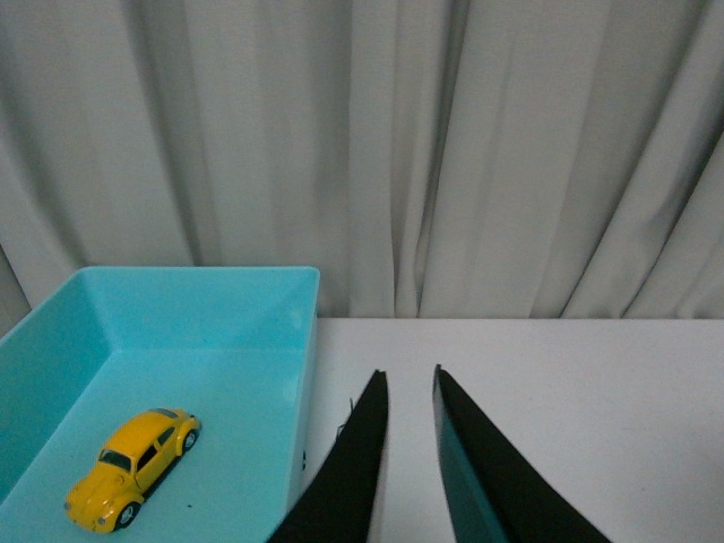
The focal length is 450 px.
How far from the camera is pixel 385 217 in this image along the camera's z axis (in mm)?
450

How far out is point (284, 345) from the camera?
0.496m

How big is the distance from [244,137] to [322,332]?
227 millimetres

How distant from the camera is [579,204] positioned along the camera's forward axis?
0.470 m

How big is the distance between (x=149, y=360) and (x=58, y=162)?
0.218 m

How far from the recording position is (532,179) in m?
0.437

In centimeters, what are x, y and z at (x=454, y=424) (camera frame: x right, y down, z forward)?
(1.6, 2.6, 7.9)

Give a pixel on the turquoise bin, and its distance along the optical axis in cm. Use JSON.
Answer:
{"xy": [226, 338], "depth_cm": 48.9}

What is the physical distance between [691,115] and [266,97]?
1.251 feet

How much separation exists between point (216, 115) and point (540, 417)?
16.24 inches

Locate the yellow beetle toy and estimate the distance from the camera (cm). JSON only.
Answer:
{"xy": [134, 471], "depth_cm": 32.4}

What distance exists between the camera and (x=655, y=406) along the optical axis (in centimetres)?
43.9

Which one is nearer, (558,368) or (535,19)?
(535,19)

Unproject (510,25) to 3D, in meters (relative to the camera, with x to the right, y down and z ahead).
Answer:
(0.120, -0.203, 0.359)

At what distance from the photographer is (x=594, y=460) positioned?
0.389m

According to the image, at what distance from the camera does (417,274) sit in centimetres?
51.5

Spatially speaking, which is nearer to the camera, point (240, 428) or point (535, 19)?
point (535, 19)

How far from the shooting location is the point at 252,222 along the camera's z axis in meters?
0.474

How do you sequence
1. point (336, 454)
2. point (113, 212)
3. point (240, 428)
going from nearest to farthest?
point (336, 454) → point (240, 428) → point (113, 212)
